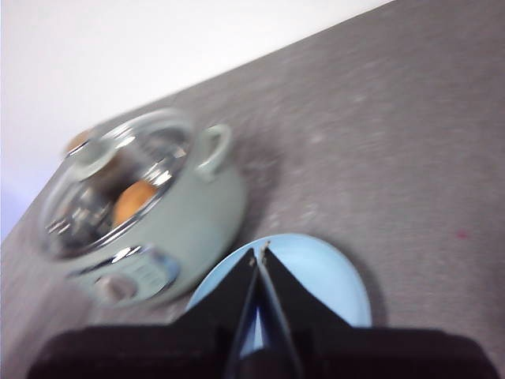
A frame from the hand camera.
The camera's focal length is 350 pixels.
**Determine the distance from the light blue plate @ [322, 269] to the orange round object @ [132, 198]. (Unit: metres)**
0.241 m

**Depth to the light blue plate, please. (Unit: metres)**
0.361 m

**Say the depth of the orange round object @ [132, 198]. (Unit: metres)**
0.436 m

